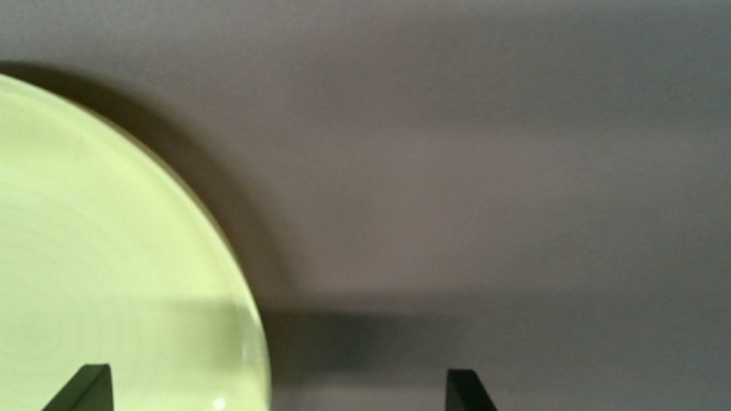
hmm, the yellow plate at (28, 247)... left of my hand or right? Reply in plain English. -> The side of the gripper that the yellow plate is on is the left.
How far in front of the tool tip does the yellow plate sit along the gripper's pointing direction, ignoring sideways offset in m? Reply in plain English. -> In the gripper's forward direction, the gap from the tips to the yellow plate measures 0.018 meters.
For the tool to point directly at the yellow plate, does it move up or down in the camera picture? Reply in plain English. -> The gripper, to aim squarely at the yellow plate, must move in the image up.
